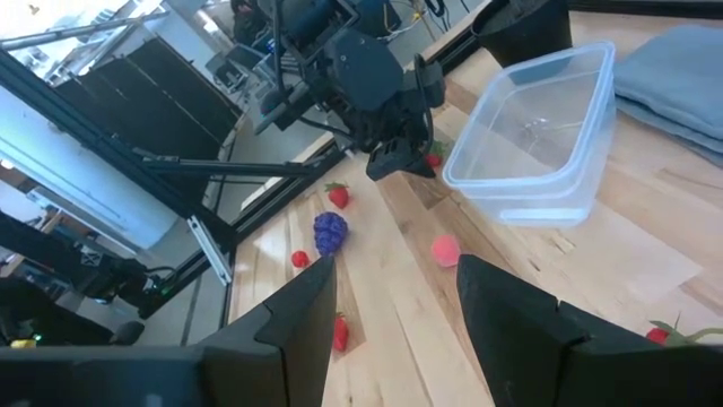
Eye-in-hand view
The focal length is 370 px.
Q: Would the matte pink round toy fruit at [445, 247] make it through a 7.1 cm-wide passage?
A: Yep.
